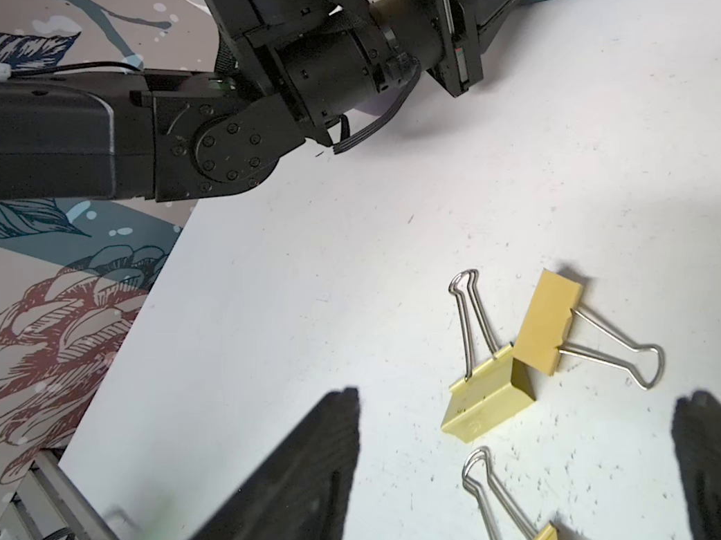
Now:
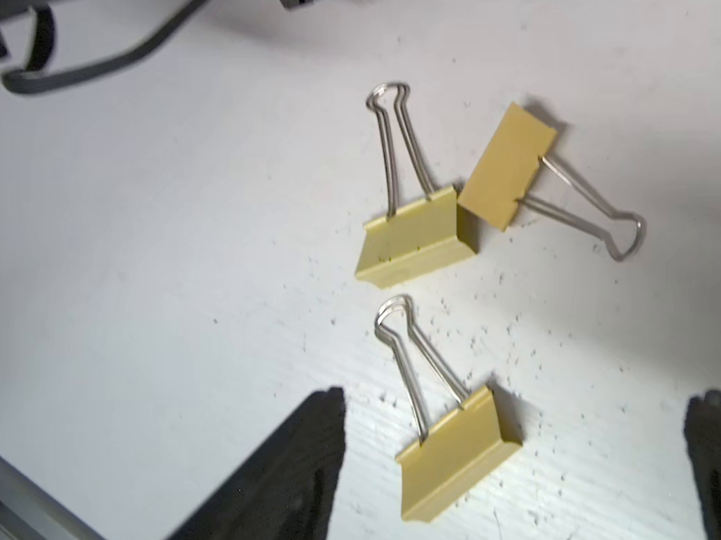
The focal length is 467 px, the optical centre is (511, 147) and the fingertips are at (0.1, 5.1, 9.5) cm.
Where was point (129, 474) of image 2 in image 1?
out of view
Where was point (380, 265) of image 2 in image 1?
[458, 416]
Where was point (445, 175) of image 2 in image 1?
[506, 336]
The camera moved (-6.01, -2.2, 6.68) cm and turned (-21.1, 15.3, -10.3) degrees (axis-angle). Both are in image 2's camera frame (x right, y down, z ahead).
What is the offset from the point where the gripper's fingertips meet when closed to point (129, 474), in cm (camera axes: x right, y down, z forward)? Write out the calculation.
Match in image 1: out of view, so can't triangulate
Depth ≈ 23.7 cm
Right of the camera ≈ -19.5 cm
Down from the camera ≈ 15.5 cm
Offset = (right, down, depth) - fingertips = (-19.5, 15.5, 23.7) - (0.1, 5.1, 9.5) = (-19.6, 10.4, 14.2) cm
Would the fingertips close on that exact spot? no
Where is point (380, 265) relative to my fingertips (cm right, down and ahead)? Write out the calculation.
Match in image 1: (458, 416)
Lens distortion: small
Without the rotation = (458, 416) rotated by (21.1, -15.3, 10.3) degrees = (308, 208)
Shift in x = 308 - 380 = -72 px
Pixels from centre = 308 - 511 = -203 px
Depth = (focal length * move right - pixels from centre * move ahead) / shift = (467 * (-6.01) - (-203) * 6.68) / (-72) = (-2806.67 - (-1356.04)) / (-72) = -1450.63 / (-72) = 20.1 cm
Right of the camera ≈ -5.7 cm
Down from the camera ≈ 4.7 cm
Offset = (right, down, depth) - fingertips = (-5.7, 4.7, 20.1) - (0.1, 5.1, 9.5) = (-5.8, -0.4, 10.6) cm
Would the fingertips close on that exact spot? no
